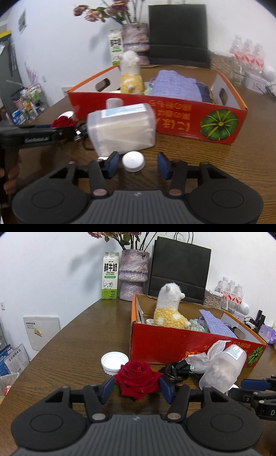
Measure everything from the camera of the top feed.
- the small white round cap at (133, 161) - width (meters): 0.030
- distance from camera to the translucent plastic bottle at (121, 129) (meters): 0.155
